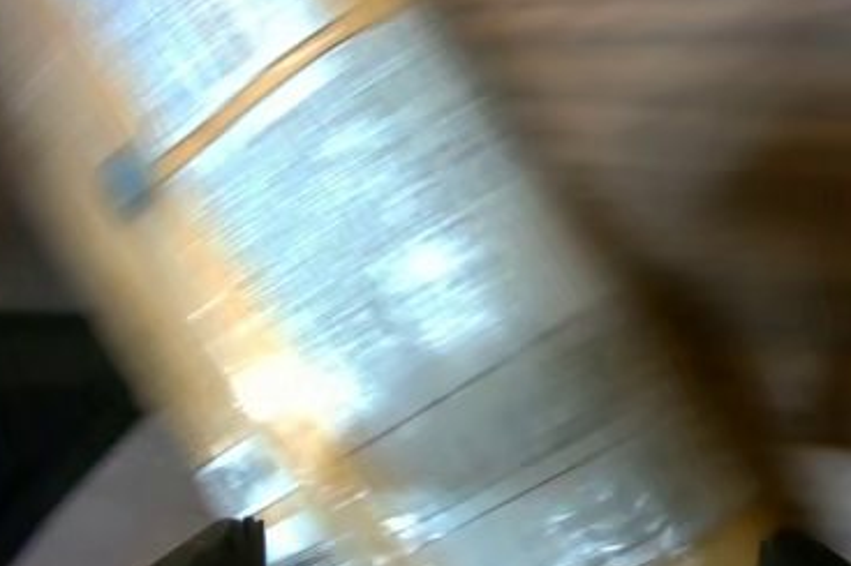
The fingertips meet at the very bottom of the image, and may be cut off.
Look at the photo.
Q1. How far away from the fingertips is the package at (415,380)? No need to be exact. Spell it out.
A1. three centimetres

